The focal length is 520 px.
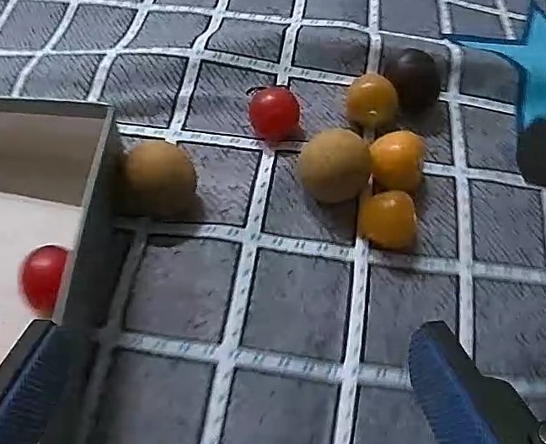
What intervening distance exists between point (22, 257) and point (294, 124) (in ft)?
0.372

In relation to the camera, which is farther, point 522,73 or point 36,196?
point 522,73

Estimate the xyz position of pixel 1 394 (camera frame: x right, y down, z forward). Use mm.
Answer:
(-48, 32, 81)

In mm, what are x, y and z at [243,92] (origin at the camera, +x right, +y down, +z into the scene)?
(-12, -55, 217)

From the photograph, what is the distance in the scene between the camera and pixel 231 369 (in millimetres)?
156

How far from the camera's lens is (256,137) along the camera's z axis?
0.205m

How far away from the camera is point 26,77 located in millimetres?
213

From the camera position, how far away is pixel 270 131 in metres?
0.197

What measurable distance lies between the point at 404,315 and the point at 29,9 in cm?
24.0

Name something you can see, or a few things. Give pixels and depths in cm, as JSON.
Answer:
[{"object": "grey checked blanket", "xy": [318, 421], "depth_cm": 15.0}, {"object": "red tomato", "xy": [275, 111], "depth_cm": 19.5}, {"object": "brown round longan", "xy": [159, 179], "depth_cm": 17.0}]

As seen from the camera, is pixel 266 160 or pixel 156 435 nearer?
pixel 156 435

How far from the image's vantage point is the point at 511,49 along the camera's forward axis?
241mm

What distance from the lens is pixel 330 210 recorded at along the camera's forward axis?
18.8 cm

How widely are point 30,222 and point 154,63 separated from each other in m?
0.088

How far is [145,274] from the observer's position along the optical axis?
6.75 inches

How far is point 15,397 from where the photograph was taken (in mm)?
84

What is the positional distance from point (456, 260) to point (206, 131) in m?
0.109

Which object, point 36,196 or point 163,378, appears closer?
point 163,378
